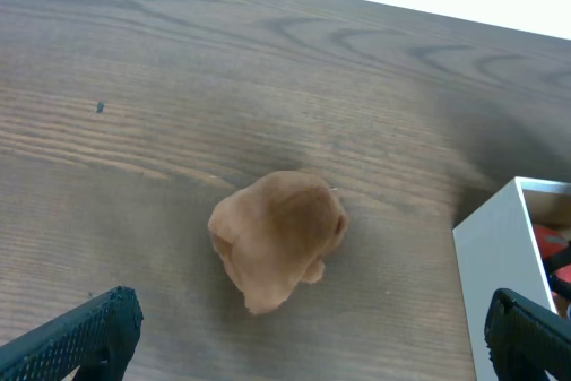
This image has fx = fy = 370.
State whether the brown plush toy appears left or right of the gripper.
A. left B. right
A
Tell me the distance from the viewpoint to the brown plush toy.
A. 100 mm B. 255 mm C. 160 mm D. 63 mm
B
